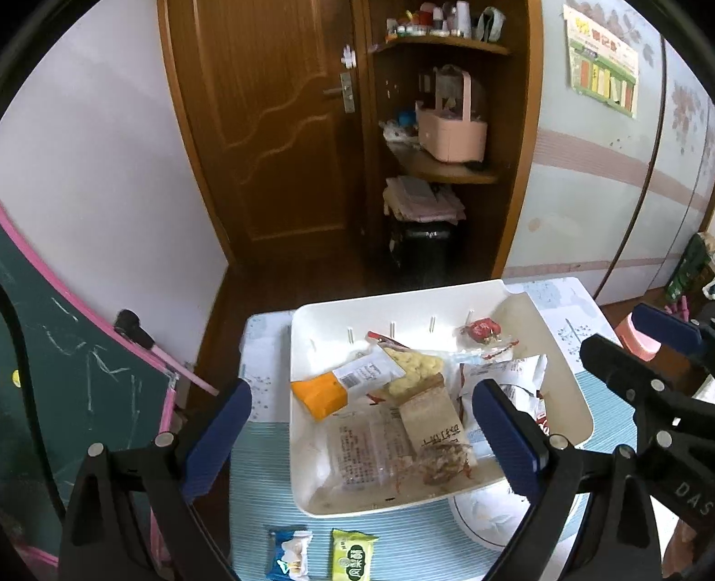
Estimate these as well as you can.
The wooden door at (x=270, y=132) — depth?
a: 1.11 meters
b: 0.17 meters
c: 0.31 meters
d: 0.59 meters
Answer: a: 1.11 meters
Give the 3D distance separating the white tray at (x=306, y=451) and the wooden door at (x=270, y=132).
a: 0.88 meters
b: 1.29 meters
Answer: b: 1.29 meters
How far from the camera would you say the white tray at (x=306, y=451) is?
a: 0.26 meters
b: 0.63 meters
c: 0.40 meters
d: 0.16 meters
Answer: a: 0.26 meters
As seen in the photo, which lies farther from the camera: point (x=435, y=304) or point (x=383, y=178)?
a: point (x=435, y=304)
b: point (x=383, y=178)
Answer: b: point (x=383, y=178)
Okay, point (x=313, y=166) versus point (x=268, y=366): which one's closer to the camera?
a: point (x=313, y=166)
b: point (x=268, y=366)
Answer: b: point (x=268, y=366)
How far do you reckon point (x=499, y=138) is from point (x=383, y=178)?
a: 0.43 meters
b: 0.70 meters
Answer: b: 0.70 meters
